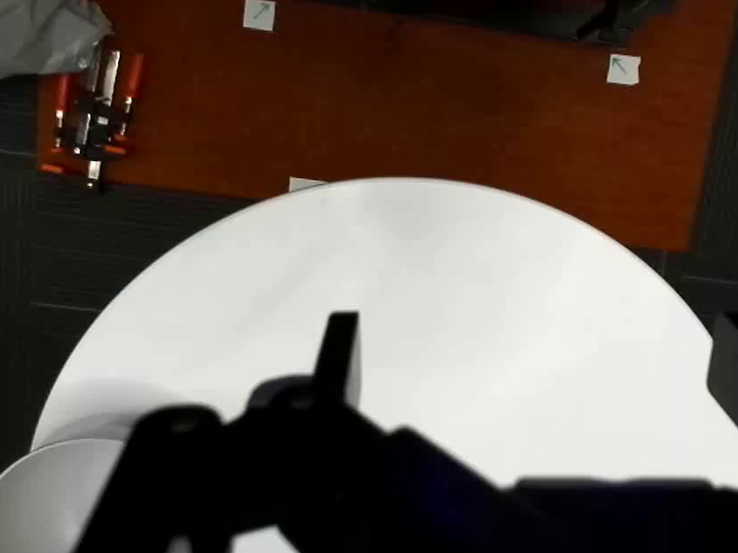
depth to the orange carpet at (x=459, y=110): 1193 mm
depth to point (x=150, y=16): 1158 mm
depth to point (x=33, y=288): 1241 mm
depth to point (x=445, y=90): 1185 mm
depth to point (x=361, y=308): 500 mm
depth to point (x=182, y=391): 515 mm
